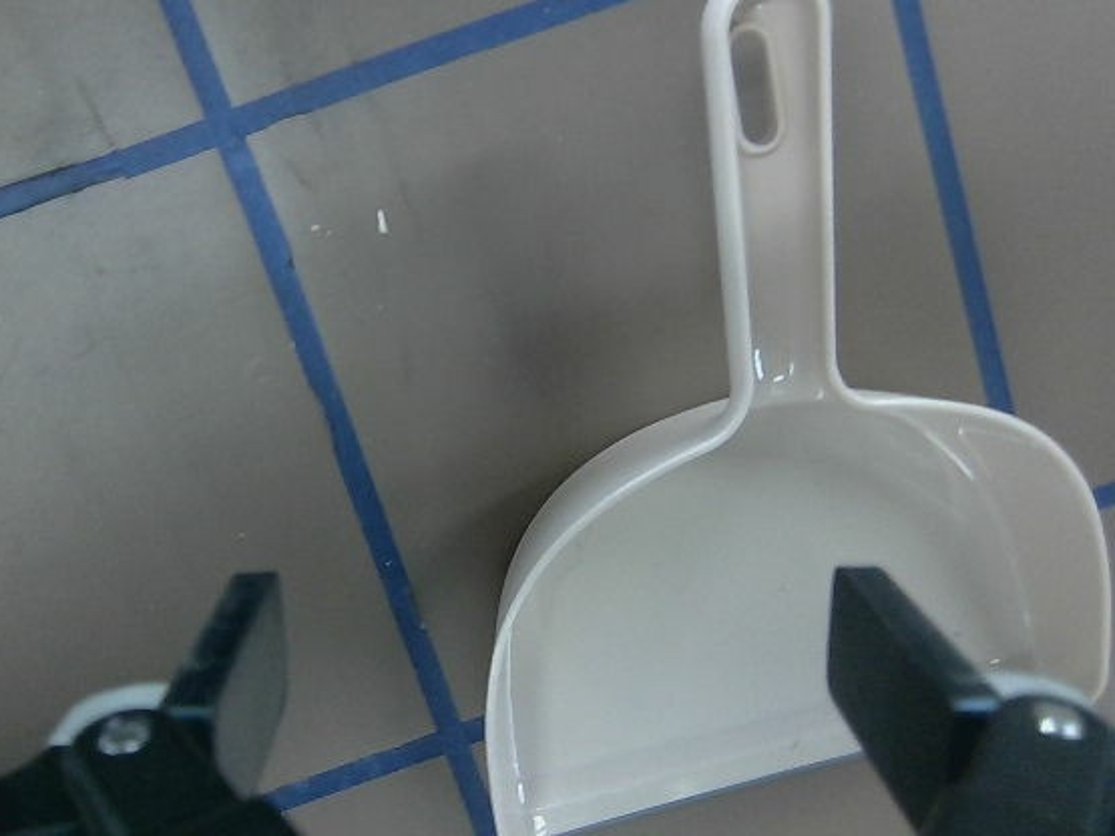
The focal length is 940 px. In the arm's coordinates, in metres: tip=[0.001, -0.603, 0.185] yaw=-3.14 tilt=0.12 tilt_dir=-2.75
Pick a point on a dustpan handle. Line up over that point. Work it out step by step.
Dustpan handle: pixel (768, 11)
Where the gripper would land: (475, 378)
Gap right in the picture ≈ 0.072 m
Gap up in the picture ≈ 0.111 m
Picture right, in the arm's axes = (cos(yaw), sin(yaw)) = (cos(-3.14), sin(-3.14)) = (-1.000, -0.002)
Picture up, in the arm's axes = (-sin(yaw), cos(yaw)) = (0.002, -1.000)
Move = gap right × picture right + gap up × picture up = 0.072 × (-1.000, -0.002) + 0.111 × (0.002, -1.000) = (-0.072, -0.111) m
New position = tip + move = (0.001, -0.603) + (-0.072, -0.111) = (-0.071, -0.714) m
Length of the move = √((-0.072)² + (-0.111)²) = 0.132 m
Lined up before the move (within 0.02 m)? 0.132 ≥ 0.02, so no
